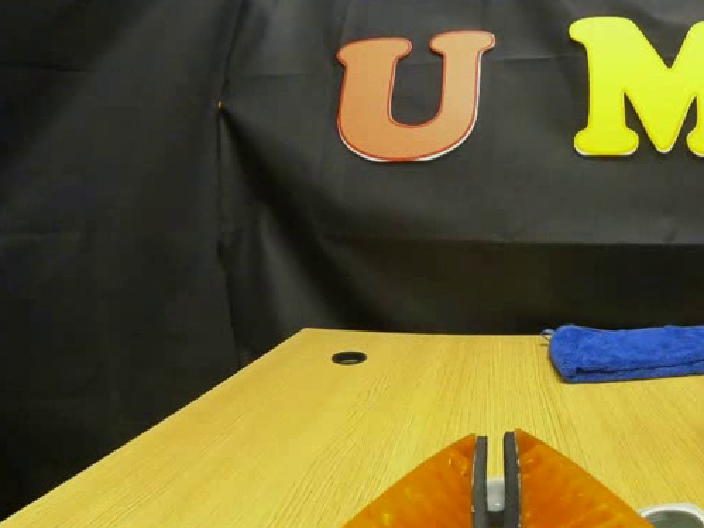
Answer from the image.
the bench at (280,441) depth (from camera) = 427 mm.
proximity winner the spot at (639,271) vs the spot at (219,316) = The spot at (639,271).
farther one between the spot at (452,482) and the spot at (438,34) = The spot at (438,34).
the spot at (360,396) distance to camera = 533 mm.
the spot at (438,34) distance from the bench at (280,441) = 818 mm.
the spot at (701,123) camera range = 551 mm.
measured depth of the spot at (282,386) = 578 mm.
